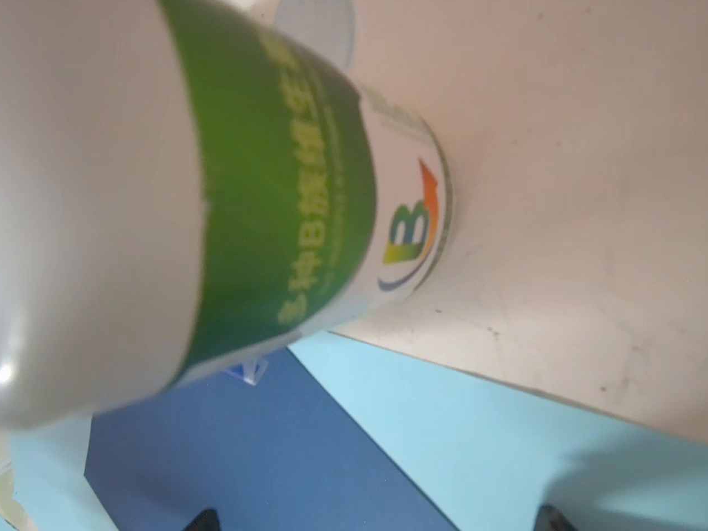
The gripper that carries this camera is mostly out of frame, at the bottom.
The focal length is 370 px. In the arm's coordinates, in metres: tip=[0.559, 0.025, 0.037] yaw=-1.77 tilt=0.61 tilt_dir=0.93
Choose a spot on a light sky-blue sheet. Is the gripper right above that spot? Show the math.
Light sky-blue sheet: at (487, 441)
Going straight down, the gripper lands at: (424, 465)
Gap right in the picture ≈ 0.019 m
Gap up in the picture ≈ 0.014 m
Picture right, in the arm's axes = (cos(yaw), sin(yaw)) = (cos(-1.77), sin(-1.77)) = (-0.198, -0.980)
Picture up, in the arm's axes = (-sin(yaw), cos(yaw)) = (0.980, -0.198)
Move = gap right * picture right + gap up * picture up = 0.019 * (-0.198, -0.980) + 0.014 * (0.980, -0.198) = (0.010, -0.021) m
Goal = tip + move = (0.559, 0.025) + (0.010, -0.021) = (0.569, 0.004) m
Distance to move = sqrt(0.010^2 + (-0.021)^2) = 0.023 m
Lined up (within 0.02 m)? 0.023 >= 0.02, so no
